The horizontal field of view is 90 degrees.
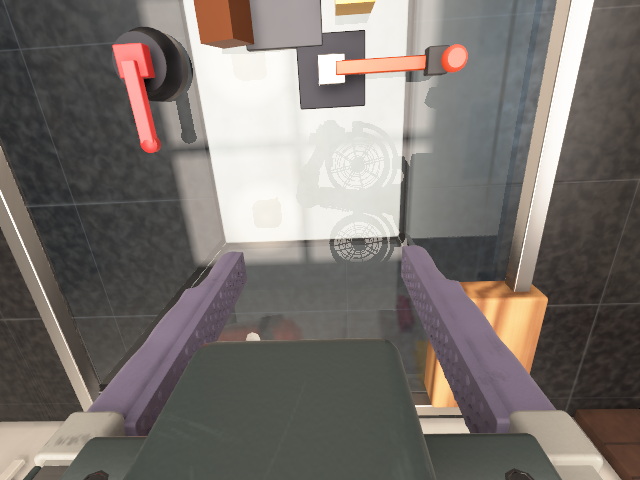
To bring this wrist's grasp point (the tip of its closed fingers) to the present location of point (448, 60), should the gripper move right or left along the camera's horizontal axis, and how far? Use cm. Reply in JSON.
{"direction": "right", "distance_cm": 14.5}

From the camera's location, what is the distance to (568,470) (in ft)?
0.20

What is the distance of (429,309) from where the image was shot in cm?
11.7

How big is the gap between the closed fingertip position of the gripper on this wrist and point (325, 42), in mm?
365

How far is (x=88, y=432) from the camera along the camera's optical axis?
0.07 m

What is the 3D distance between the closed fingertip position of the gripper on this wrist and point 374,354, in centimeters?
12.3

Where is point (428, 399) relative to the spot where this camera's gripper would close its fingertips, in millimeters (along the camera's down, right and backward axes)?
(295, 208, -454)

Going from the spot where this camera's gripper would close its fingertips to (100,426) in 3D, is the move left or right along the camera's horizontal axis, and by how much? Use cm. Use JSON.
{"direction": "left", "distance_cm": 4.9}

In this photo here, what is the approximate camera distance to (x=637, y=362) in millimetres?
1660

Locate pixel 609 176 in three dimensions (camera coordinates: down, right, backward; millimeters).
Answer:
(-258, 1178, -1313)

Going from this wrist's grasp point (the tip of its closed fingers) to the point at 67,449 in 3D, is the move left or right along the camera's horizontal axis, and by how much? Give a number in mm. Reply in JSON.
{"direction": "left", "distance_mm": 53}

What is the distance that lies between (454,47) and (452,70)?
0.02m

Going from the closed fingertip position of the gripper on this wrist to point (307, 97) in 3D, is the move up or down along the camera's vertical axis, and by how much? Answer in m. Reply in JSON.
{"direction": "up", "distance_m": 0.207}

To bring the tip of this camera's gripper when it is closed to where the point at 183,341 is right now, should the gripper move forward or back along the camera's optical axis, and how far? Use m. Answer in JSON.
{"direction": "back", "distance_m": 0.067}

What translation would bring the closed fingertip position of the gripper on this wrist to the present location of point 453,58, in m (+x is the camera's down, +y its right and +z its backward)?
(-0.218, 0.150, -0.197)

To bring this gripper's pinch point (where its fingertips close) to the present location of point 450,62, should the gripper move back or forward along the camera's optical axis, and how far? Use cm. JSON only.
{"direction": "forward", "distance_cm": 19.9}

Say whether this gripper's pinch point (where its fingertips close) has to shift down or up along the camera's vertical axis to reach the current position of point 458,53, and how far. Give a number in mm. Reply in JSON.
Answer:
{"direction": "up", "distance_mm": 222}

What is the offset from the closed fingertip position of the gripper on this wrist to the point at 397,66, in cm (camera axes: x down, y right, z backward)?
(-22.2, 9.3, -22.2)

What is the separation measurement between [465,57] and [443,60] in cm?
2.3

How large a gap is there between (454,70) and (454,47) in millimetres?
23
